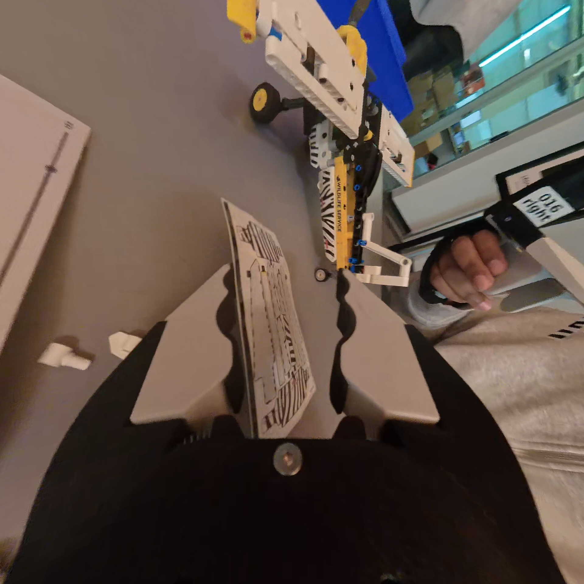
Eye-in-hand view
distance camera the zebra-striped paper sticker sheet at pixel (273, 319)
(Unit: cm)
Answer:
17.9 cm
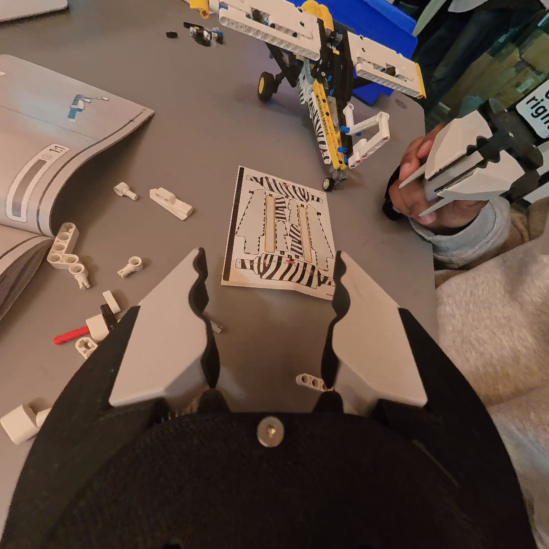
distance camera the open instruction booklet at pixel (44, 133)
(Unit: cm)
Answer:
15.6 cm
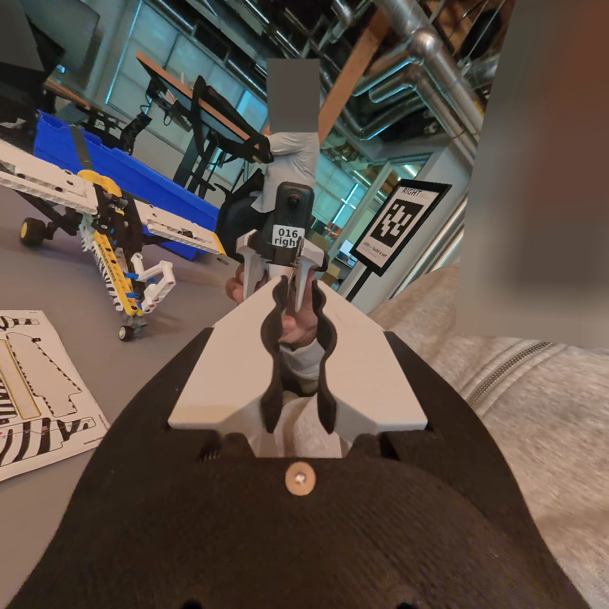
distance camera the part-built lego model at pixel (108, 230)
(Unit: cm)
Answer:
26.1 cm
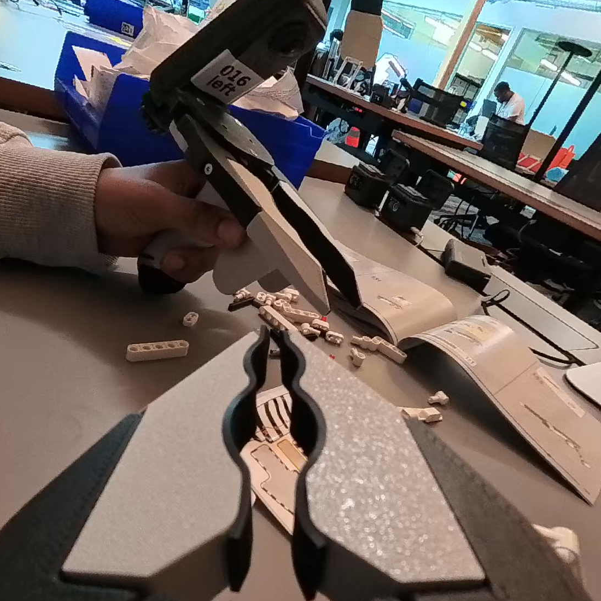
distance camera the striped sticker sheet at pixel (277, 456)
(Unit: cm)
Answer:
22.8 cm
